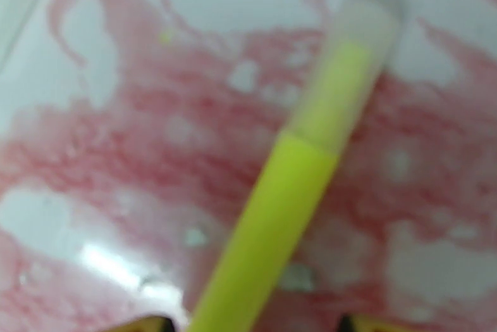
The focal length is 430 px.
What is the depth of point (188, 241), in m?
0.113
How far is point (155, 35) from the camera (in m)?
0.113
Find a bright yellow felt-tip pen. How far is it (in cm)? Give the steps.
Position in the image: (366, 27)
Edge pixels: (253, 190), (310, 218)
Size in pixels = √((310 − 253)² + (218 − 190)²) = 64 px
Physical size ≈ 1.5 cm
Depth = focal length × physical size / size in pixels = 430 × 1.5 / 64 = 10.1 cm
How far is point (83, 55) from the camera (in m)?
0.117
